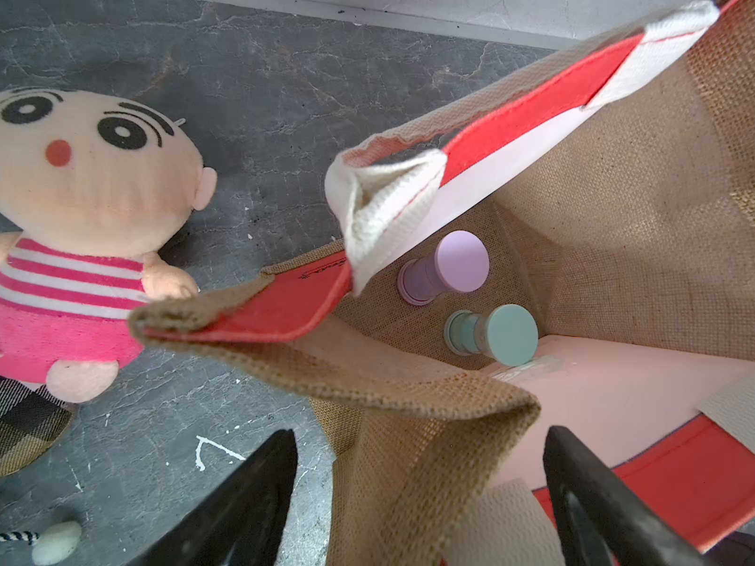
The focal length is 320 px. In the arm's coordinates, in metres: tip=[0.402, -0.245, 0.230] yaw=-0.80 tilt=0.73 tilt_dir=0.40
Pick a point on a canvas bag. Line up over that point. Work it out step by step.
Canvas bag: at (665, 234)
Where the gripper would land: (348, 376)
Error right in the picture ~ 0.174 m
Error up in the picture ~ 0.092 m
Picture right, in the arm's axes = (cos(yaw), sin(yaw)) = (cos(-0.80), sin(-0.80)) = (0.697, -0.717)
Picture up, in the arm's axes = (-sin(yaw), cos(yaw)) = (0.717, 0.697)
Move = error right * picture right + error up * picture up = 0.174 * (0.697, -0.717) + 0.092 * (0.717, 0.697) = (0.187, -0.061) m
Goal = tip + move = (0.402, -0.245) + (0.187, -0.061) = (0.589, -0.306) m
Length of the move = sqrt(0.187**2 + (-0.061)**2) = 0.197 m
Lined up already (within 0.02 m)? 0.197 >= 0.02, so no
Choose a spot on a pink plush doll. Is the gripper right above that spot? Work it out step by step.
Pink plush doll: at (83, 163)
Where the gripper would land: (348, 376)
Error right in the picture ~ -0.164 m
Error up in the picture ~ 0.123 m
Picture right, in the arm's axes = (cos(yaw), sin(yaw)) = (cos(-0.80), sin(-0.80)) = (0.697, -0.717)
Picture up, in the arm's axes = (-sin(yaw), cos(yaw)) = (0.717, 0.697)
Move = error right * picture right + error up * picture up = -0.164 * (0.697, -0.717) + 0.123 * (0.717, 0.697) = (-0.026, 0.203) m
Goal = tip + move = (0.402, -0.245) + (-0.026, 0.203) = (0.376, -0.042) m
Length of the move = sqrt((-0.026)**2 + 0.203**2) = 0.205 m
Lined up (within 0.02 m)? 0.205 >= 0.02, so no
